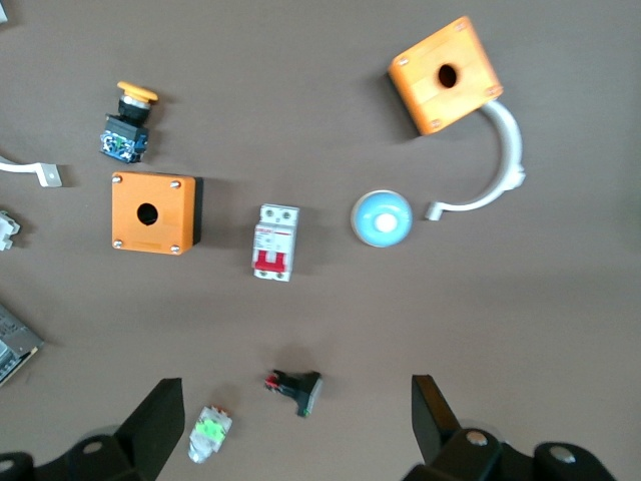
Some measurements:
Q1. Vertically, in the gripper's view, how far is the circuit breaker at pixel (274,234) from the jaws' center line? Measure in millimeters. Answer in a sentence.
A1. According to the wrist camera, the circuit breaker at pixel (274,234) sits relative to the claw's center line at 41mm up.

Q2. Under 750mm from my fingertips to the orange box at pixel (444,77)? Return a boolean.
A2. True

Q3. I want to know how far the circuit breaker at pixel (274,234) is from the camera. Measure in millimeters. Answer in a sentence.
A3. Relative to the camera, the circuit breaker at pixel (274,234) sits at a depth of 382mm.

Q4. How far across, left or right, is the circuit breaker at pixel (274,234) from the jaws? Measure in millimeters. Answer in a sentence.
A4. The sideways correction needed to align the end effector with the circuit breaker at pixel (274,234) is 34mm left.

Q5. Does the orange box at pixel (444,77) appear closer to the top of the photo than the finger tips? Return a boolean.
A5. True.

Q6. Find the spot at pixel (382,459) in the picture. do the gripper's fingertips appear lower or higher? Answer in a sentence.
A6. In the picture, the gripper's fingertips appear higher than the spot at pixel (382,459).

